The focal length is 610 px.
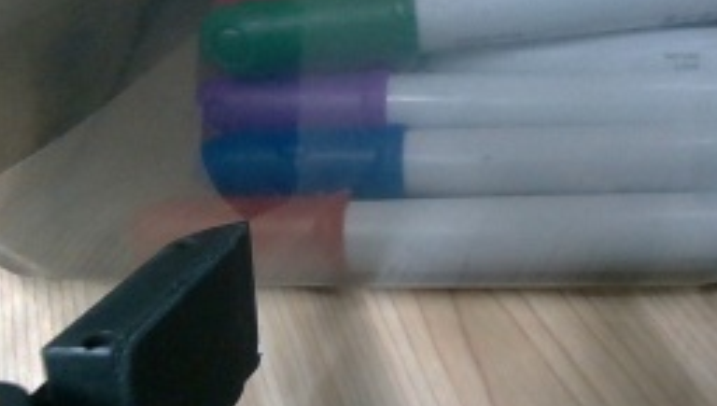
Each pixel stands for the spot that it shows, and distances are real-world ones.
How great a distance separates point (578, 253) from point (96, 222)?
91mm

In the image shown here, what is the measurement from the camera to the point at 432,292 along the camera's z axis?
130 mm

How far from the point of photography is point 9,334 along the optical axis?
14.8 cm

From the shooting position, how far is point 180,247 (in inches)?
3.44

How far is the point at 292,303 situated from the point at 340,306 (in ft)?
0.036

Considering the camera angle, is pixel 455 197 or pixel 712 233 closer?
pixel 712 233

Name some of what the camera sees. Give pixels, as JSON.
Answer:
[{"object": "clear plastic bin", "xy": [12, 74]}]

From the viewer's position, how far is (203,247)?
8.6 cm

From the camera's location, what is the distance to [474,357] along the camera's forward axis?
119 mm

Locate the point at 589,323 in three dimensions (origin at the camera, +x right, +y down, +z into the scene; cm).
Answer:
(4.6, 2.4, 11.7)

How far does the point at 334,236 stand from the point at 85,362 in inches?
2.52

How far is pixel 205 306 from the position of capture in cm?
7.9

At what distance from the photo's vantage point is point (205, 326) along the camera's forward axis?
0.079m

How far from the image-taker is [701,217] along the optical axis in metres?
0.091

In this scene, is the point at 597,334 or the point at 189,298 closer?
the point at 189,298

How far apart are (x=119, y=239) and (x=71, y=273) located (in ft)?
0.082

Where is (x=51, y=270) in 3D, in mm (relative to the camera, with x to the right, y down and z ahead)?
(-67, 15, 142)

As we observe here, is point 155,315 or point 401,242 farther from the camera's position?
point 401,242
